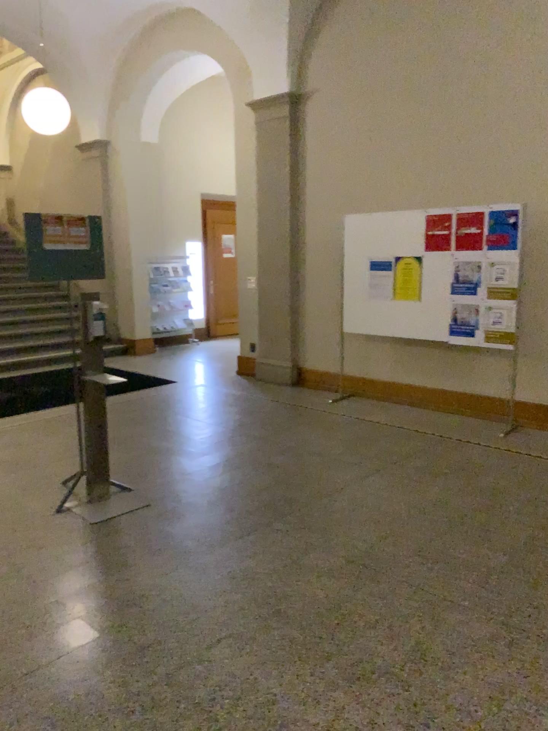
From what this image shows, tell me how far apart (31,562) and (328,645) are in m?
1.62

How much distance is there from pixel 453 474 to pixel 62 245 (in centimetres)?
303

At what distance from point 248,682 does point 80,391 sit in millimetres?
2250

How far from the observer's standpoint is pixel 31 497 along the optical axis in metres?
3.97

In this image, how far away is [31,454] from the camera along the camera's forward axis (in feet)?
15.6

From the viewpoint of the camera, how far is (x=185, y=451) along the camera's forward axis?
15.8ft

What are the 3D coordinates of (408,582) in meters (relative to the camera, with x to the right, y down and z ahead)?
(0.64, 1.07, 2.90)

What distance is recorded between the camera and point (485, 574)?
2.97 metres

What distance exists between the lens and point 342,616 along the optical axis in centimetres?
263

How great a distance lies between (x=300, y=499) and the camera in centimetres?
388

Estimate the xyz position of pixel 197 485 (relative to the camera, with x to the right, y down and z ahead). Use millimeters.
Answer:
(-514, 867, 4125)

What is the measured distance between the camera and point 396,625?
2.57m

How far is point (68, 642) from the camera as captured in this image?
97.6 inches

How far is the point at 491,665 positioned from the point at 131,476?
8.80ft

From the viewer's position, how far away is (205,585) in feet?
9.48

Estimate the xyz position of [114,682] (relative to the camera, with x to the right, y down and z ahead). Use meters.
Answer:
(-0.59, 1.20, 2.25)

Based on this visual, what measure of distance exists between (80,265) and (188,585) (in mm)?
2080
